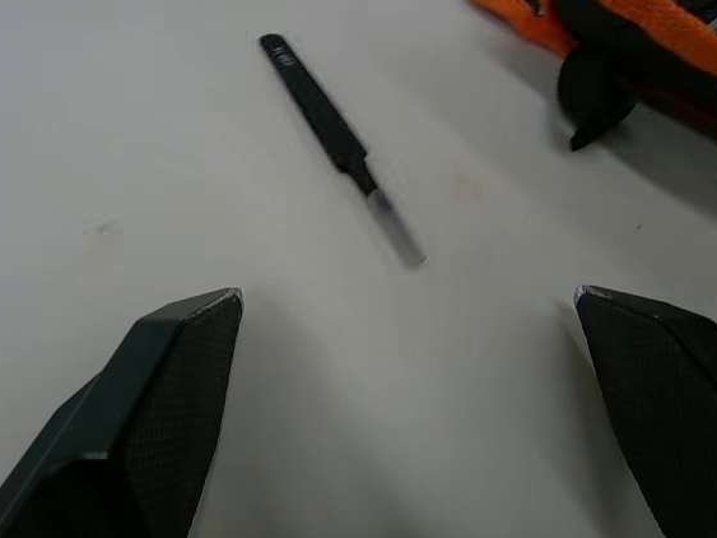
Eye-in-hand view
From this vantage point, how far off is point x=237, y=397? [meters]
0.095
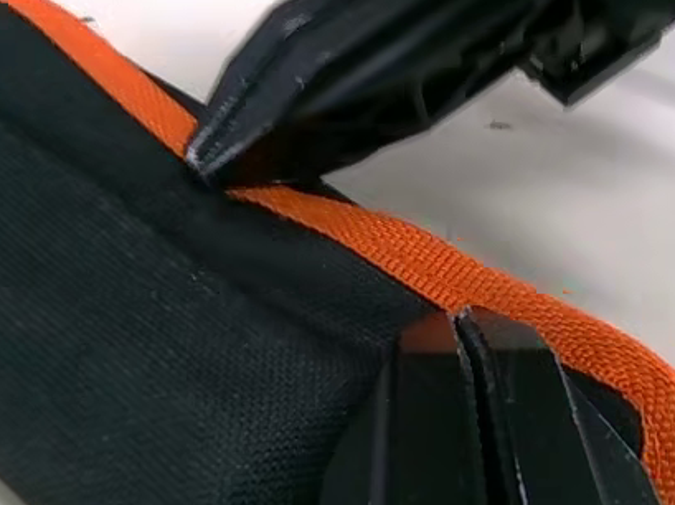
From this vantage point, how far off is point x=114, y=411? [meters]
0.095
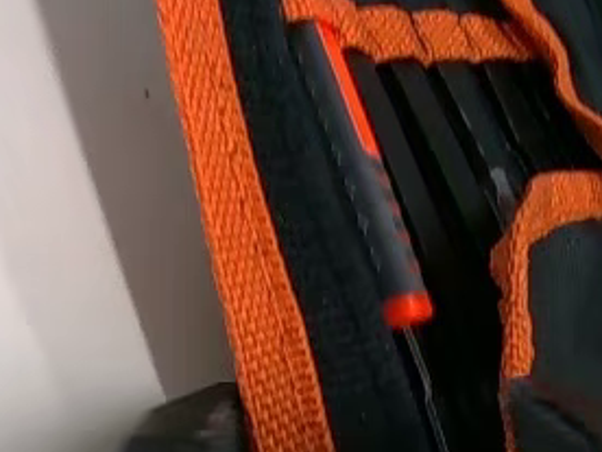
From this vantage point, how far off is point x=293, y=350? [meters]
0.102
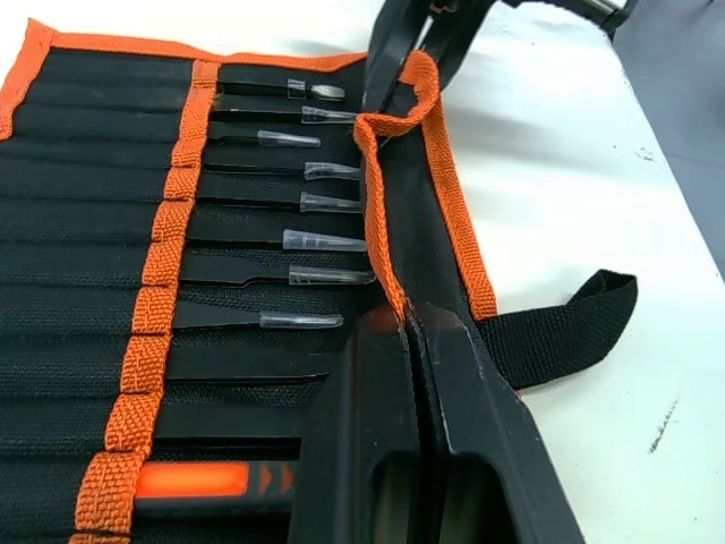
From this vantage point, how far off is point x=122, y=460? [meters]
0.091
